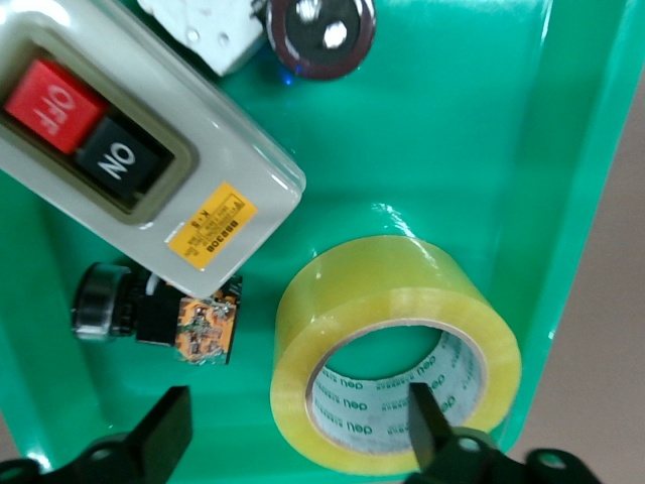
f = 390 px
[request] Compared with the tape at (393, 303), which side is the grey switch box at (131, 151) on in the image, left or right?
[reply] left
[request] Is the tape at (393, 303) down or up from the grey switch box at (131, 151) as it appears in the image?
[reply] down
